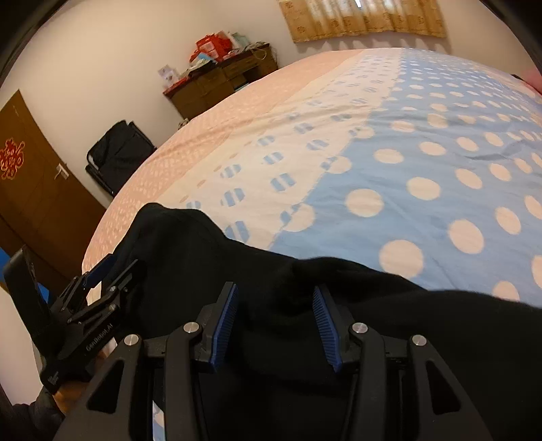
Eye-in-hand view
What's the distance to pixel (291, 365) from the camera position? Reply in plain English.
The z-distance from the camera to pixel (291, 365) is 0.091 metres.
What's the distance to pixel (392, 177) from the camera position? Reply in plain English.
The z-distance from the camera to pixel (392, 177) is 0.152 metres.
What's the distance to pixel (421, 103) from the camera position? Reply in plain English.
The z-distance from the camera to pixel (421, 103) is 0.209 metres.
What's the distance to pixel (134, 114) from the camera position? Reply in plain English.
The z-distance from the camera to pixel (134, 114) is 1.385 metres.
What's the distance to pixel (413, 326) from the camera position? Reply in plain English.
The z-distance from the camera to pixel (413, 326) is 0.080 metres.
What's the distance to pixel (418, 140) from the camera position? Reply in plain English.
The z-distance from the camera to pixel (418, 140) is 0.166 metres.
